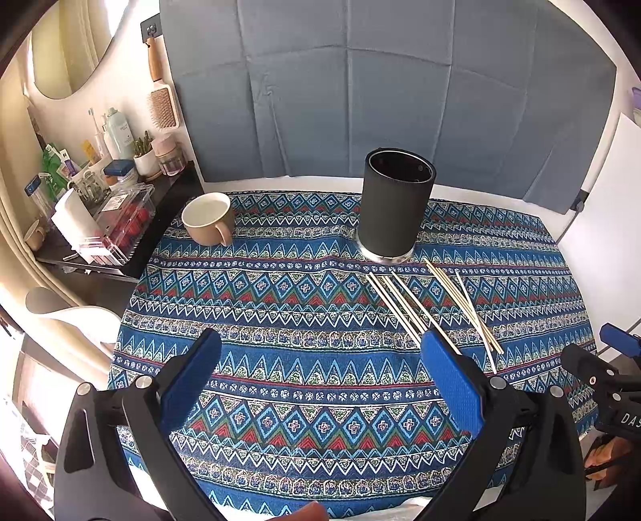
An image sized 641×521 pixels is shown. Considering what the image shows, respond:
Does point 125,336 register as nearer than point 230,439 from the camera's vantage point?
No

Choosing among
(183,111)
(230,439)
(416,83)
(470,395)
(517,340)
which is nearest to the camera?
(470,395)

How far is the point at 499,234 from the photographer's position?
468mm

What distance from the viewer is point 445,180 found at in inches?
21.46

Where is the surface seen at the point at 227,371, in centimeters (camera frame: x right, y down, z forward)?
(-12.7, 15.3, 30.2)

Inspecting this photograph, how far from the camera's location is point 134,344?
12.41 inches

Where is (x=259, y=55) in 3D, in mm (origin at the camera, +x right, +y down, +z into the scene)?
(-116, -401, 346)

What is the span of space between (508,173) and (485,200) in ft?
0.35

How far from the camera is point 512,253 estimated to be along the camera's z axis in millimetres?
430

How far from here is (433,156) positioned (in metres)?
0.50

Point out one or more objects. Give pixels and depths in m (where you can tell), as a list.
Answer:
- patterned blue tablecloth (280, 320): 0.355 m
- beige mug (208, 218)
- black cylindrical holder (394, 208): 0.336 m
- dark side shelf (155, 239): 0.437 m

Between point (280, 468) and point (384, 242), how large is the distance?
14.48 inches

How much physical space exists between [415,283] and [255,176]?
17.88 inches

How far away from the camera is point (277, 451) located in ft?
0.77

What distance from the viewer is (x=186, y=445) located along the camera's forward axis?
22.5cm

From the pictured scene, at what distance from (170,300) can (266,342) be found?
0.647 ft

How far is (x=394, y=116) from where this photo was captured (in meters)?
0.43

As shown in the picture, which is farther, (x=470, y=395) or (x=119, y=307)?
(x=119, y=307)
